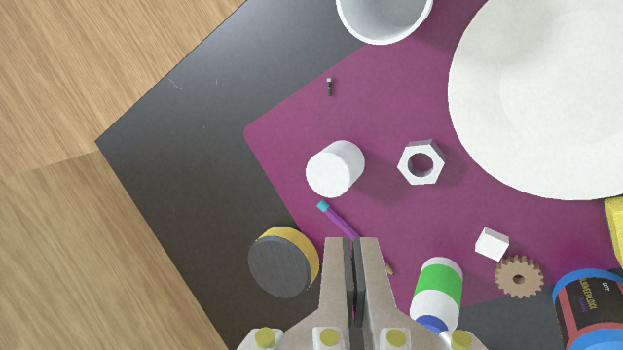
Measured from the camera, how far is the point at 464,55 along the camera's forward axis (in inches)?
13.10

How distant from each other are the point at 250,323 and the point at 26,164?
7.303ft

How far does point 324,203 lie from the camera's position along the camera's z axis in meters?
0.448

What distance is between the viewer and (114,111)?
70.93 inches

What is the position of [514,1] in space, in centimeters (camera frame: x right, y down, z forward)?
(15.9, -13.6, 31.0)

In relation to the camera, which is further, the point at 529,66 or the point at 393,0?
the point at 393,0

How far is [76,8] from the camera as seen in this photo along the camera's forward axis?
169.8 centimetres

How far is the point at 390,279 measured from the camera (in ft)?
1.486

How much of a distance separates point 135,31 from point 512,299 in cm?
168.0

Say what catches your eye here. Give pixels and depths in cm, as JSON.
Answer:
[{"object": "bottle", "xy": [438, 295], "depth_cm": 35.9}, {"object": "plate", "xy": [543, 95], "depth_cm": 33.3}, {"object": "cylinder", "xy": [335, 168], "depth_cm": 38.0}, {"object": "block", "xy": [492, 244], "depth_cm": 37.9}, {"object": "pencil", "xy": [345, 227], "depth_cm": 44.4}, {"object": "bolt", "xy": [329, 86], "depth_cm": 40.4}]

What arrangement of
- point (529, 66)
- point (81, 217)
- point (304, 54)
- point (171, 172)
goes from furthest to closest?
1. point (81, 217)
2. point (171, 172)
3. point (304, 54)
4. point (529, 66)

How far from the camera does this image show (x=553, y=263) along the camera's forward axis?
37.7cm

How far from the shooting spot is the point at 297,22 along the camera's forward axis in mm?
402

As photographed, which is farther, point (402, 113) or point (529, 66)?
point (402, 113)

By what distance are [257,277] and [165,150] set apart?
0.683ft

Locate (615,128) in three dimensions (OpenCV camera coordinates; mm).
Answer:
(247, -38, 321)

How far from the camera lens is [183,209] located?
0.549 metres

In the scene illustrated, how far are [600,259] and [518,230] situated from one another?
71mm
